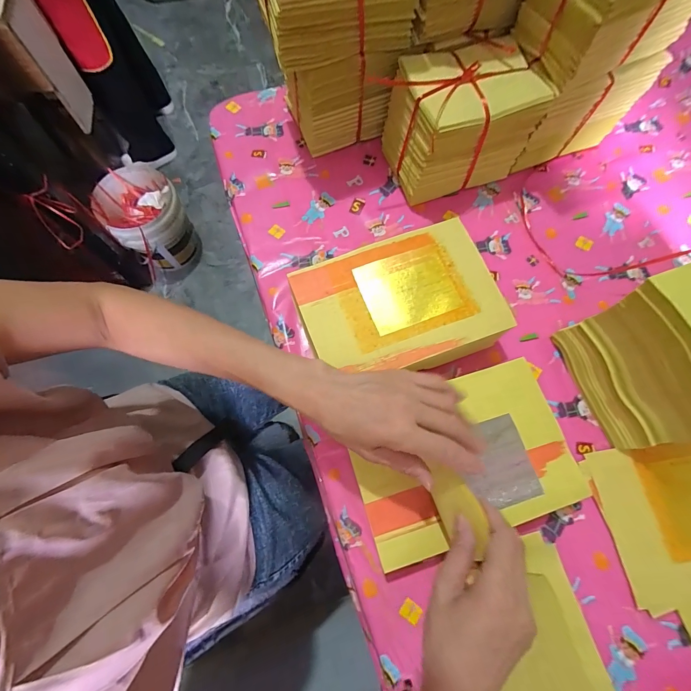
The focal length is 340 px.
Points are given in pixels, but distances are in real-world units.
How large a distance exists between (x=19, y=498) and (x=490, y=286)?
0.450 m

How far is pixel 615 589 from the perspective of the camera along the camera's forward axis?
0.371m

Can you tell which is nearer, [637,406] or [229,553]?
[637,406]

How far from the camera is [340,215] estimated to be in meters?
0.510

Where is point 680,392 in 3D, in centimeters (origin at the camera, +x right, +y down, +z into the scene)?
(33.1, 4.6, 34.0)

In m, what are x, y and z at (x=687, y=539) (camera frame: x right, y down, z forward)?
(0.383, 0.218, 0.385)

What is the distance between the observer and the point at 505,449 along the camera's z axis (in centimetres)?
37.9

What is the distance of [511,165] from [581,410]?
1.192ft

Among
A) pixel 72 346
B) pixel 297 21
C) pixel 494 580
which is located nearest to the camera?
pixel 494 580

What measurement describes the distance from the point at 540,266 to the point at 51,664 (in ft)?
1.983

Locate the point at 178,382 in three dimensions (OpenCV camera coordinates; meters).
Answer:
(-0.277, 0.061, 0.569)

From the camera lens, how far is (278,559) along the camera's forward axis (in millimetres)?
504

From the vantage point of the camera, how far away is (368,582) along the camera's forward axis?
375 mm

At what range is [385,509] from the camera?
357 mm

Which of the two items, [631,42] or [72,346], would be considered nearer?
[72,346]

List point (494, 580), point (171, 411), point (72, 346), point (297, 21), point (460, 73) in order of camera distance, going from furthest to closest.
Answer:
point (171, 411)
point (460, 73)
point (297, 21)
point (72, 346)
point (494, 580)

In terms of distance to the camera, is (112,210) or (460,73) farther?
(112,210)

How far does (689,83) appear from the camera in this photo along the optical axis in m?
0.591

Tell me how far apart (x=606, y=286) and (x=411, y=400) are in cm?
40.2

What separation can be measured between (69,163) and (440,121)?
1.669 m

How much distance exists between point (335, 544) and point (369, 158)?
554 millimetres

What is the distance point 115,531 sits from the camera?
0.835 ft

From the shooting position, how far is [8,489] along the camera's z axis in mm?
197
